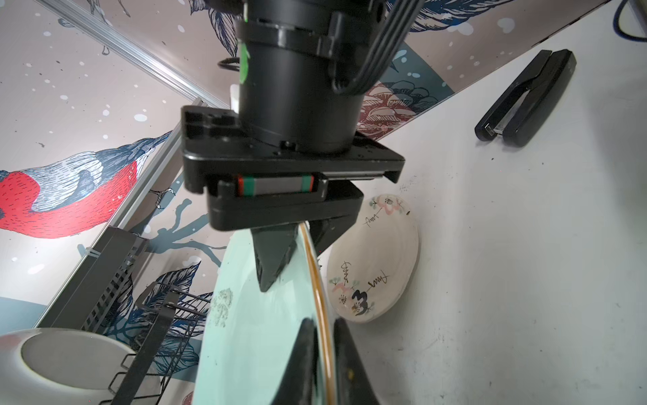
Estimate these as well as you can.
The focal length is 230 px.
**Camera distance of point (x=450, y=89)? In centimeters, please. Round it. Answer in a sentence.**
The z-distance from the camera to point (x=450, y=89) is 46cm.

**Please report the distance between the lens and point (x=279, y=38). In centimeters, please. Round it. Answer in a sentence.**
From where the picture was taken, point (x=279, y=38) is about 8cm away.

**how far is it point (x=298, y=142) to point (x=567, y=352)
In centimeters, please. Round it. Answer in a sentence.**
The distance separating point (x=298, y=142) and point (x=567, y=352) is roughly 24cm.

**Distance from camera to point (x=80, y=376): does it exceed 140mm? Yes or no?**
Yes.

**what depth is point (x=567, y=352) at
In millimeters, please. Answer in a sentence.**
Point (x=567, y=352) lies at roughly 167mm from the camera.

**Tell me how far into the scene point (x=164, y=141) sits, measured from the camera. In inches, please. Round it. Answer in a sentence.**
From the lens, point (x=164, y=141) is about 25in away.

